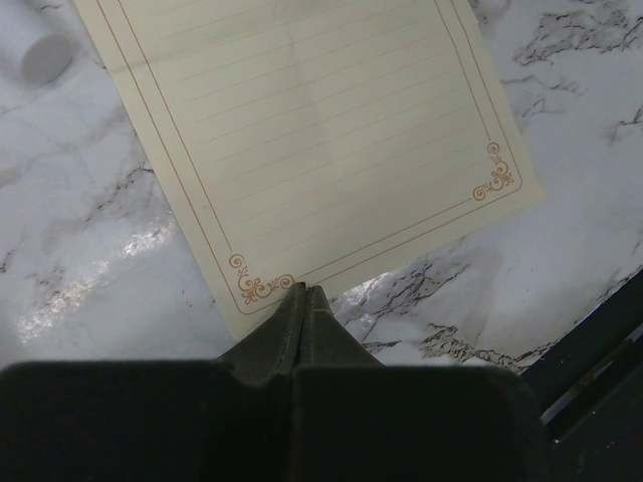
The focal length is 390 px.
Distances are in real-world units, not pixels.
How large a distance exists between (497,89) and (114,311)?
179 mm

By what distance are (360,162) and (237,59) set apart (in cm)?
6.1

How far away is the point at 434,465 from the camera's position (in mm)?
28

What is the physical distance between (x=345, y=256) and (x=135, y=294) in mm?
80

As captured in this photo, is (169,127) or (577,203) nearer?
(169,127)

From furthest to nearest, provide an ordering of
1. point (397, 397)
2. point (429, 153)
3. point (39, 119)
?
point (429, 153), point (39, 119), point (397, 397)

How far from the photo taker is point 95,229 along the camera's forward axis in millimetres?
139

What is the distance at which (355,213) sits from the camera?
0.517 feet

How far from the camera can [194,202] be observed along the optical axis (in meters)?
0.146

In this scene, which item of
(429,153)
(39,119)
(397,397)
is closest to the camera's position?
(397,397)

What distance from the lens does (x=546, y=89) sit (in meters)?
0.174

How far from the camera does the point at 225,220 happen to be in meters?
0.148

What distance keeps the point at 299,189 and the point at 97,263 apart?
0.256 feet

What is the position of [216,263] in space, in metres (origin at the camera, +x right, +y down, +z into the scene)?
(-0.040, 0.007, 0.147)

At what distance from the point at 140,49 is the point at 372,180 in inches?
3.89

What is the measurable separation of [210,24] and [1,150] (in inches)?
3.37

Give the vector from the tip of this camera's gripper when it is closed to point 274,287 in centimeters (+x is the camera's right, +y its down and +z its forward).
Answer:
(-1.3, -0.3, 0.2)

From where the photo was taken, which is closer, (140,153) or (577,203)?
(140,153)

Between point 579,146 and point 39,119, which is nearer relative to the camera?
point 39,119

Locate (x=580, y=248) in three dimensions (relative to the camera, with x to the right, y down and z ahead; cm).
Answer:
(11.7, 0.1, 17.8)

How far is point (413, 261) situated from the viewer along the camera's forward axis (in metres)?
0.163

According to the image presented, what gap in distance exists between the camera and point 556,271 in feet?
0.576

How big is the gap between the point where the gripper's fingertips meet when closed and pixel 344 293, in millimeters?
16

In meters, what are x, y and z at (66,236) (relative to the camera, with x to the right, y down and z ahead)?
(-0.091, -0.003, 0.137)

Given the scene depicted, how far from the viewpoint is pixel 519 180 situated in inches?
6.77

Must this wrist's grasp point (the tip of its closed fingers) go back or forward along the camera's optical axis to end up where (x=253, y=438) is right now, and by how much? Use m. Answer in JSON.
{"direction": "back", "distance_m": 0.096}

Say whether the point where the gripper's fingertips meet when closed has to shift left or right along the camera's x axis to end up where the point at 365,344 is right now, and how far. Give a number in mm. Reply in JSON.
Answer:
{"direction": "right", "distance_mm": 23}
